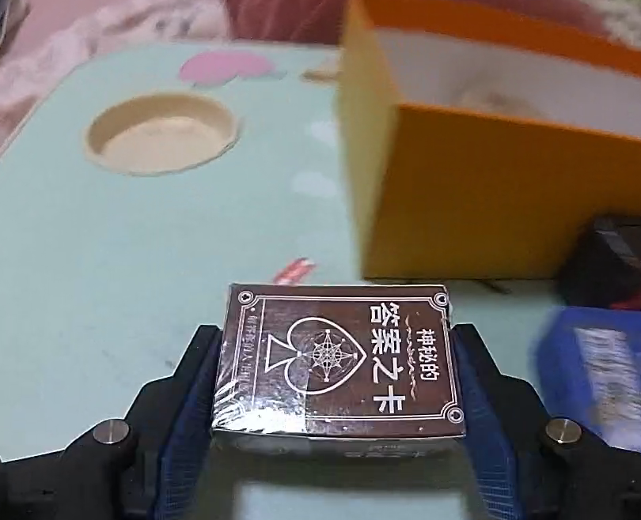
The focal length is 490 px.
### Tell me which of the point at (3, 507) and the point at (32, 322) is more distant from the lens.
I'd go with the point at (32, 322).

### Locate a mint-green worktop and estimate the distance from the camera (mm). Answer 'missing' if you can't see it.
(36, 307), 139 mm

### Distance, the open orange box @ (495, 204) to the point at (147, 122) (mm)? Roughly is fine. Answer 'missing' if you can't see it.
Roughly 177 mm in a straight line.

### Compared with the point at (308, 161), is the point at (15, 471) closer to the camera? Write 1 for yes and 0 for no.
1

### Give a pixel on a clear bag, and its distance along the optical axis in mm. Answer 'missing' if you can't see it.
missing

